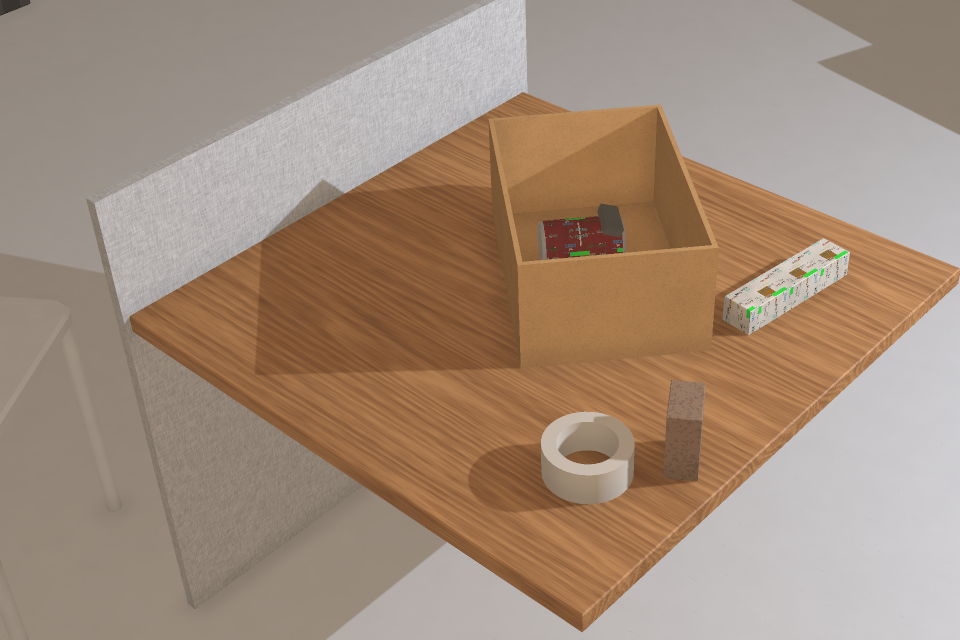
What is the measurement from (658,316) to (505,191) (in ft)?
0.90

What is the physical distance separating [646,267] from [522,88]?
781 millimetres

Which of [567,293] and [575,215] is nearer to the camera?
[567,293]

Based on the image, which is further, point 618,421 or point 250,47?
point 250,47

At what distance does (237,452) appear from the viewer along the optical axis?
2321 millimetres

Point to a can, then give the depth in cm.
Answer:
(577, 238), 203.5 cm

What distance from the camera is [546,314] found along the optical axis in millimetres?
1845

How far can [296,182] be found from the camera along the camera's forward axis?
7.124 ft

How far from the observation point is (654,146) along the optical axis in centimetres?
214.2

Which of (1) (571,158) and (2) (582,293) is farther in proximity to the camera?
(1) (571,158)

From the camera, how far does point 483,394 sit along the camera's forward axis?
1.86 m

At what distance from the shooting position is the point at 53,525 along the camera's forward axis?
8.447ft

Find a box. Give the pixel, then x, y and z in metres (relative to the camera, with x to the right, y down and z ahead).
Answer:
(785, 286), at (0.423, -0.046, 1.948)

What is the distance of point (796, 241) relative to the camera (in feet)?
6.91

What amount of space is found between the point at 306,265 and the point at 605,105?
1786 mm

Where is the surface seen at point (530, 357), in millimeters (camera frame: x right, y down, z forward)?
(68, 50, 1887)

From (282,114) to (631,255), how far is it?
0.61 metres

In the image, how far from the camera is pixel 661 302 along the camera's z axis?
185.1cm

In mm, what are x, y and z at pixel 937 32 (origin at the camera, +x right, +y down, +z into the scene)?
(1292, -812, 3974)
